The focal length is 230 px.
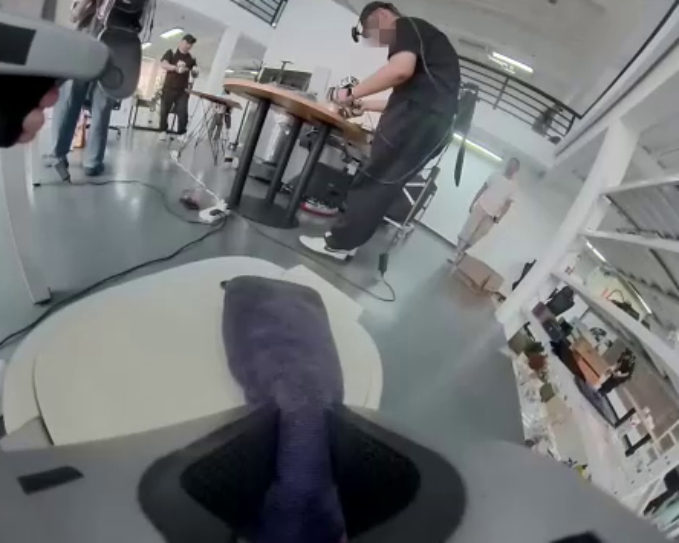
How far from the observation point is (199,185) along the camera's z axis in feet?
5.09

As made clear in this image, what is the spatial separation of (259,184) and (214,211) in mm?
1290

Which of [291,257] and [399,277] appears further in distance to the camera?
[399,277]

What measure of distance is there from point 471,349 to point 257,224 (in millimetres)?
1574

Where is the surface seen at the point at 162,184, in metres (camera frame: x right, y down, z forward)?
(-1.222, -0.653, 1.306)

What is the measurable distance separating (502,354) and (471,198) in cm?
435.4

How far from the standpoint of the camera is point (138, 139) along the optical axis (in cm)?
221.4

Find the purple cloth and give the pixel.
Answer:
[276,352]

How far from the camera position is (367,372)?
188 millimetres

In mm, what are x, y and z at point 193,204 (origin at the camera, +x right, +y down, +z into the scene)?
(-873, -430, 1213)

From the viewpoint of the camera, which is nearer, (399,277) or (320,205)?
(399,277)

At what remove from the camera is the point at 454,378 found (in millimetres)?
1008

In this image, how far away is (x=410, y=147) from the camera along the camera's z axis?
3.422 ft

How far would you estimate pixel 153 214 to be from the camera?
939 mm

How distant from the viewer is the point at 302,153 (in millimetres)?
2033

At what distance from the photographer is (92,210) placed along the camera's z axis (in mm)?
729

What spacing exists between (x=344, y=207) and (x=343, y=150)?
81.0 centimetres

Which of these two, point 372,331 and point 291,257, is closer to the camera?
point 372,331
